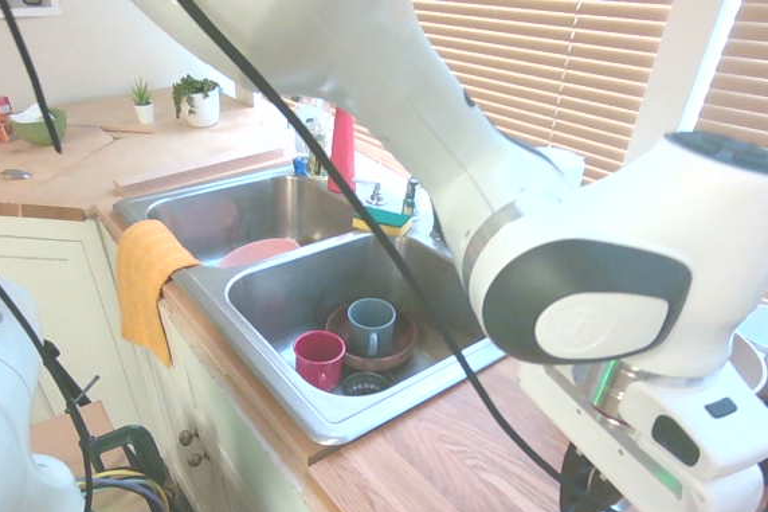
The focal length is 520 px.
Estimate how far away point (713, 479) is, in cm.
31.3
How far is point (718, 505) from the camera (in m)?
0.322
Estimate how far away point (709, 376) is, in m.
0.329
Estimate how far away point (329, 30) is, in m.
0.205
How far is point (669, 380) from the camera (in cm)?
32.9
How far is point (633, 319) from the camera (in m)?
0.280
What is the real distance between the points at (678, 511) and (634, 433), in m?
0.056
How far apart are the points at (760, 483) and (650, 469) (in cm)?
6.1
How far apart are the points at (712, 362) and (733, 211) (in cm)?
10.3
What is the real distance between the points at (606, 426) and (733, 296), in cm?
14.9
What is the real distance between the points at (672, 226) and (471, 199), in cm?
12.0
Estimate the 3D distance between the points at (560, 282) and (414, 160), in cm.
13.7
